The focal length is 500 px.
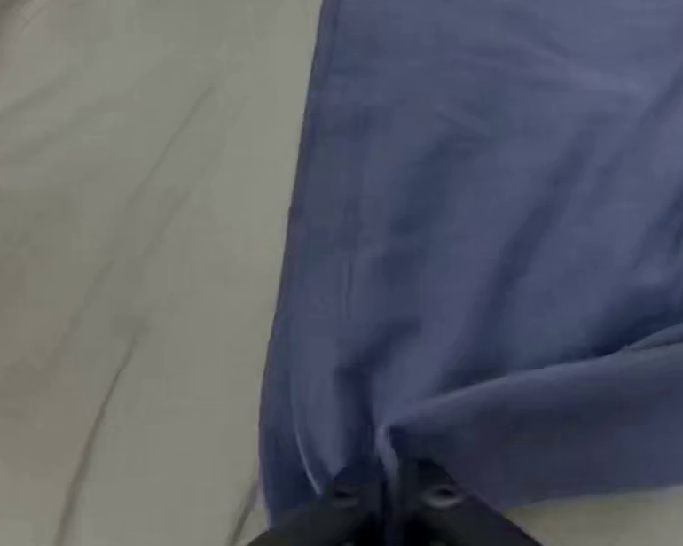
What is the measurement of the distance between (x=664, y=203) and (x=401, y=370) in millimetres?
123

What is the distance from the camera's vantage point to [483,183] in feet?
0.59

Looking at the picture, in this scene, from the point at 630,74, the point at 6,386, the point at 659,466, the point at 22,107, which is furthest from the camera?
the point at 22,107

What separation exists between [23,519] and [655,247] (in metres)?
0.24

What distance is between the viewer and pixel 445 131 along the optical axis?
19.1 cm

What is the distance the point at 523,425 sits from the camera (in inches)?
5.55

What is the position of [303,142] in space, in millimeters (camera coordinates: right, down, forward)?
(-15, -51, 194)

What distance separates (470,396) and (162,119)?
17.1 cm

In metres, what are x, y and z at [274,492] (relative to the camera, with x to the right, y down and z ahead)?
(-0.020, 0.064, 0.138)

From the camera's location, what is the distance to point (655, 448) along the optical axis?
0.440 ft

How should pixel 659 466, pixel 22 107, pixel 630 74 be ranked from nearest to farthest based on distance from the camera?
pixel 659 466 < pixel 630 74 < pixel 22 107

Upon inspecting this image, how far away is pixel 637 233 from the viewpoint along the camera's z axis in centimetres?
16.5

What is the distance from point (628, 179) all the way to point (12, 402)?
247mm

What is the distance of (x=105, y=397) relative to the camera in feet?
0.51

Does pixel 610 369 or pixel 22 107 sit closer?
pixel 610 369

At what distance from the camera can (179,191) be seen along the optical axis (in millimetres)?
189

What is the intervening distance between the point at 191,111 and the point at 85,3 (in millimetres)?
163

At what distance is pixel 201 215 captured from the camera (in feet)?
0.60

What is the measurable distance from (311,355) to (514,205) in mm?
90

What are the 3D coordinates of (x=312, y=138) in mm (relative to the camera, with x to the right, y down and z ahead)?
(-12, -53, 194)

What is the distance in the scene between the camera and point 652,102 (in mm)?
190

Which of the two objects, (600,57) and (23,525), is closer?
(23,525)

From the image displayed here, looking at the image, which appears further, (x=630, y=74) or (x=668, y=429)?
(x=630, y=74)
